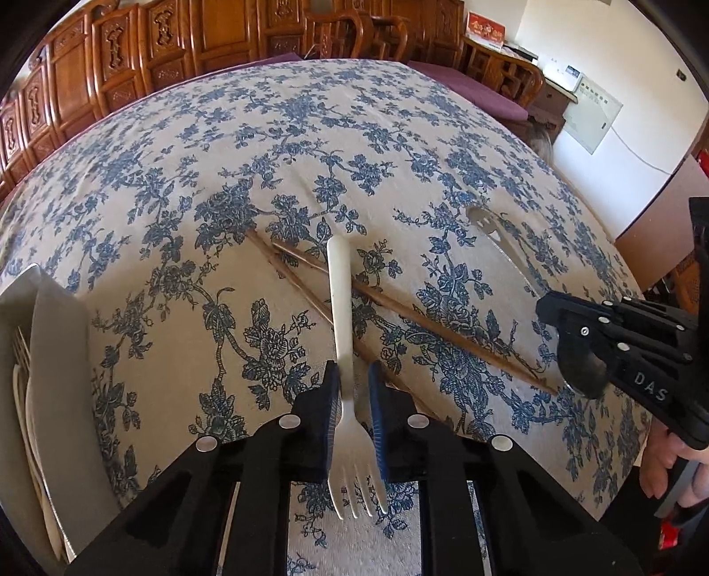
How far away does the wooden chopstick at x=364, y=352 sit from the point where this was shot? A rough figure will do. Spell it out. Fourteen centimetres.
